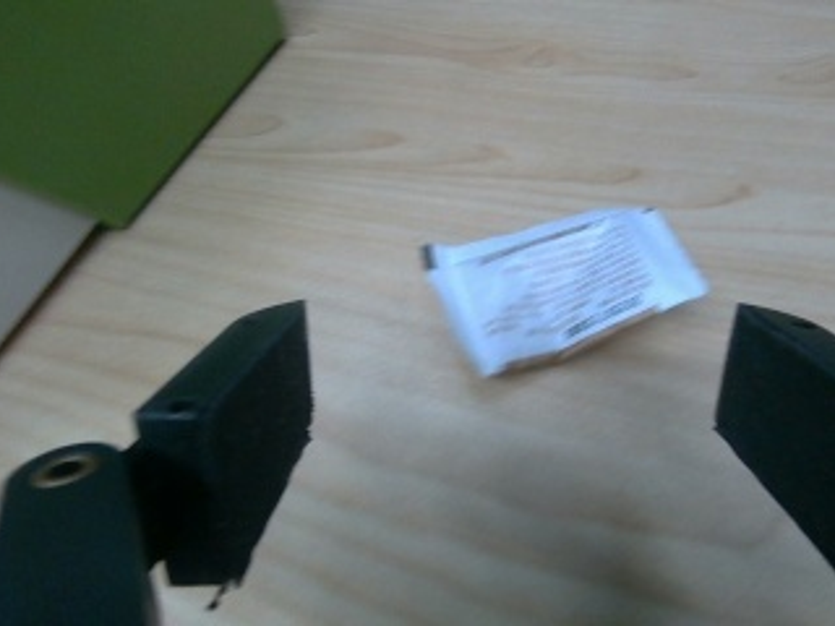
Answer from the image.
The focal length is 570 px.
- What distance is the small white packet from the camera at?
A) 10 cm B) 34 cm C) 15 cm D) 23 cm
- C
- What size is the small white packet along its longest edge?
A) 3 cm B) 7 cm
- B
